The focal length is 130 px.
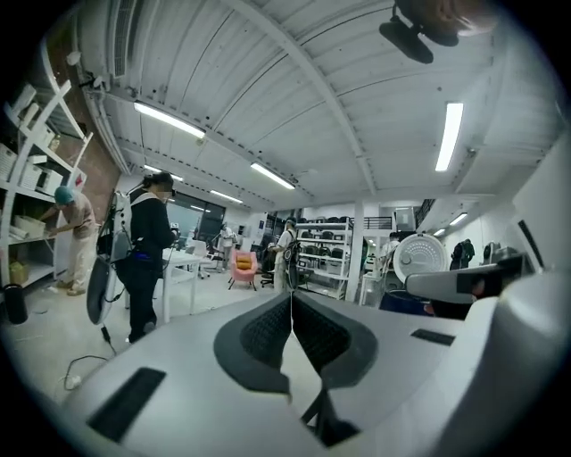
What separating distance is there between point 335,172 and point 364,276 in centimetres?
231.4

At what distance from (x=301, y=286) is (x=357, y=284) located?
1388 mm

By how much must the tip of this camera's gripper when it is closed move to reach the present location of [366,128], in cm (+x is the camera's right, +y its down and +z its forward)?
(111.8, -150.5, 141.8)

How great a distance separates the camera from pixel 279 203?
4826 millimetres

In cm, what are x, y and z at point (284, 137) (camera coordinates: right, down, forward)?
(-7.6, -155.7, 204.8)

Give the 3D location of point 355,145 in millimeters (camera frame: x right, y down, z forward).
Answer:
(999, -1241, 1706)

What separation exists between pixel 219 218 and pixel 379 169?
16.368 feet

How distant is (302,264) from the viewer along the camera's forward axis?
3.65 metres

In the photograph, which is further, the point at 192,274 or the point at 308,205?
the point at 308,205

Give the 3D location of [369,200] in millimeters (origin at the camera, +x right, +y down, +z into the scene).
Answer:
(2127, -723, 3186)

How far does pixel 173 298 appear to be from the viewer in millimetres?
1566

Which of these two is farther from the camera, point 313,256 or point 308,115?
point 313,256

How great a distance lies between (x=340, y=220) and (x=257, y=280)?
9.207 ft

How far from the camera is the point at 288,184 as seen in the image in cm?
299.0

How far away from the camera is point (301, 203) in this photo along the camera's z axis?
176.92 inches

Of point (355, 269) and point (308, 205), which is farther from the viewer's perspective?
point (308, 205)

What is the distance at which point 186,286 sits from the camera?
6.902ft

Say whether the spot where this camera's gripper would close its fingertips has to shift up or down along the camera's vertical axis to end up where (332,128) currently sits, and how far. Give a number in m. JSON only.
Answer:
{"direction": "up", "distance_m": 1.552}

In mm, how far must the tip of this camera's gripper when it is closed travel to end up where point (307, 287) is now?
3452

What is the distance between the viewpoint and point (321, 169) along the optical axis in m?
2.79

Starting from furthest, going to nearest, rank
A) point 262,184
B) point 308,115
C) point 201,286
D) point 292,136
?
1. point 262,184
2. point 201,286
3. point 292,136
4. point 308,115

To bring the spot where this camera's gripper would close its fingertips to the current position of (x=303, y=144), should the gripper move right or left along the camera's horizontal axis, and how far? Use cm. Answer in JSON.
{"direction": "right", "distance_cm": 26.0}

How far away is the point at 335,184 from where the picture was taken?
10.795ft

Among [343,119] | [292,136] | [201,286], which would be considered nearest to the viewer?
[343,119]

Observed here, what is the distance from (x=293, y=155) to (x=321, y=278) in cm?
308.9

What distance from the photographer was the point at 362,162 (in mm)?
2036

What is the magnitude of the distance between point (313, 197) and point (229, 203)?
115.09 inches
